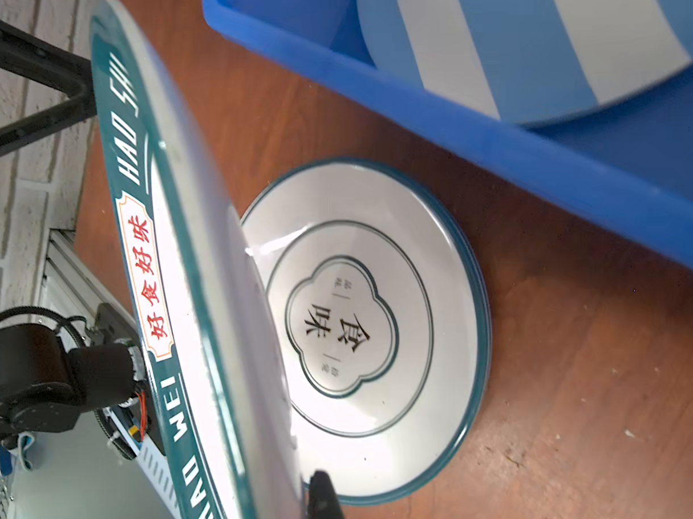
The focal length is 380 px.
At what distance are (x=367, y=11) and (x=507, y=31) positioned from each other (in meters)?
0.086

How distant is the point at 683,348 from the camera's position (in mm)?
179

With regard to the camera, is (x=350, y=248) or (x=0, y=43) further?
(x=350, y=248)

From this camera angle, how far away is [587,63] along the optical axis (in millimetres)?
189

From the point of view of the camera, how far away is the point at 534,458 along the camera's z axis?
20.5 cm

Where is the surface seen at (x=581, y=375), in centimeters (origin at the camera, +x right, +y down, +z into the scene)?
(11.0, 5.2, 19.7)

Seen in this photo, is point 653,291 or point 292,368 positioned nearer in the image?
point 653,291

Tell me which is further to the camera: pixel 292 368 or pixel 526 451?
pixel 292 368

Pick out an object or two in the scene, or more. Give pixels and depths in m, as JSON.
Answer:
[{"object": "white teal-edged plate", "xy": [364, 321], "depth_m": 0.249}]

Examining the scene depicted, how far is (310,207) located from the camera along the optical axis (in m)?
0.267

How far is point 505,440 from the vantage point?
212 millimetres

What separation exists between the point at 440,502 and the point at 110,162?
0.807 ft

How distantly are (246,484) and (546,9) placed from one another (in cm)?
23.0

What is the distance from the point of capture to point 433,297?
0.221m

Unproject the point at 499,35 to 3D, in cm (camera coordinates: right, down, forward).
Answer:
(7.5, -10.6, 21.0)

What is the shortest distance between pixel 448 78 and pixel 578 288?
0.121 m

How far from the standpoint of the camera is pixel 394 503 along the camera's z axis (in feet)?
0.796

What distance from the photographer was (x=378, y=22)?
24.2 cm
